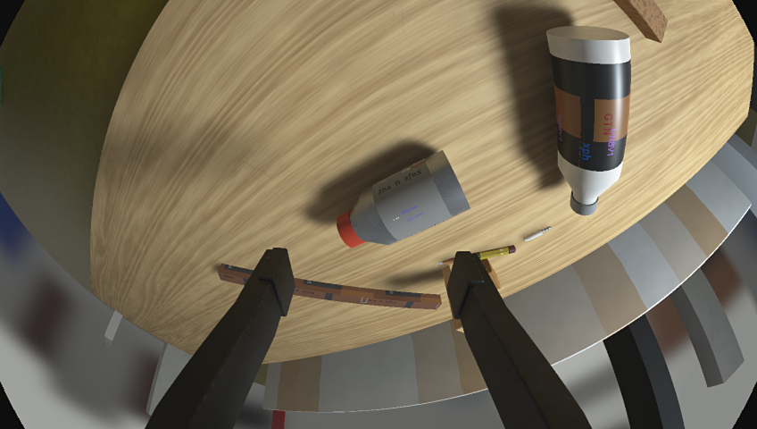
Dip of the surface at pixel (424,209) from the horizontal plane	15 degrees
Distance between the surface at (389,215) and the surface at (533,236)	19.3cm
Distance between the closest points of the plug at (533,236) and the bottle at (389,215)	12.5cm
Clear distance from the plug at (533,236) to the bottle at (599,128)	5.5cm
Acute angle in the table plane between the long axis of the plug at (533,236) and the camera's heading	63 degrees
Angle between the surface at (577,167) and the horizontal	62 degrees
